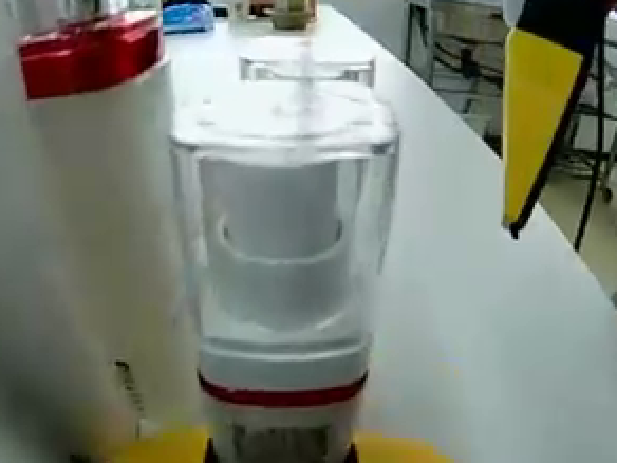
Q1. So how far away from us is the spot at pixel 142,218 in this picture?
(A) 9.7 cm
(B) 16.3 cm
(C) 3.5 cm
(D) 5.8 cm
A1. A

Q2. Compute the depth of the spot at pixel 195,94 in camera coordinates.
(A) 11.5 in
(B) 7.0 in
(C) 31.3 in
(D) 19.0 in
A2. D

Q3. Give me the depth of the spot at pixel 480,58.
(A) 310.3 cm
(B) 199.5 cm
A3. B

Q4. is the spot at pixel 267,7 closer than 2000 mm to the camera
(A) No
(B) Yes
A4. B

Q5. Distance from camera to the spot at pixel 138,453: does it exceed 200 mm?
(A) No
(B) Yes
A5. A

